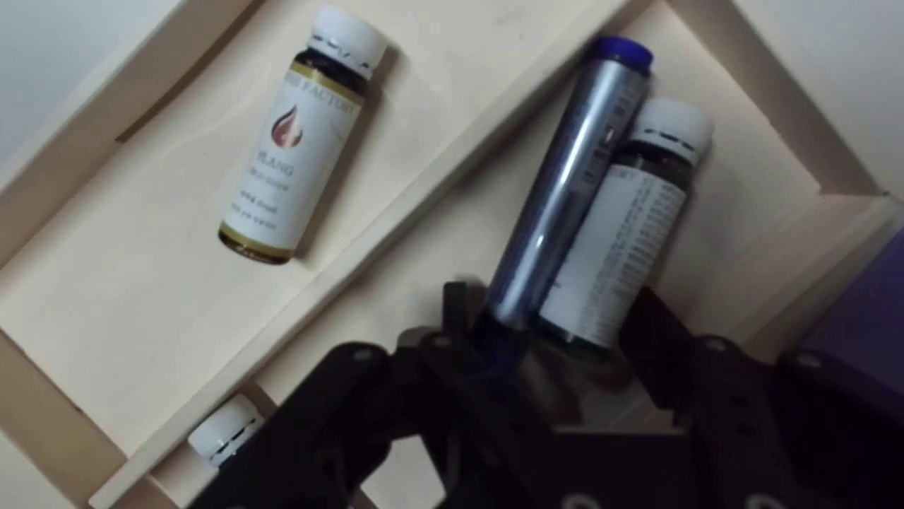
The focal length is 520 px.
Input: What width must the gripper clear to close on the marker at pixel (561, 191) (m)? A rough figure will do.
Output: 0.02 metres
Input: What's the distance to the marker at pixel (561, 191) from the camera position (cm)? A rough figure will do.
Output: 15 centimetres
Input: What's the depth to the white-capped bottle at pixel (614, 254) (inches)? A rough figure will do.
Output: 6 inches
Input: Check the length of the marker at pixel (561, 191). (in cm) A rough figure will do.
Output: 9 centimetres
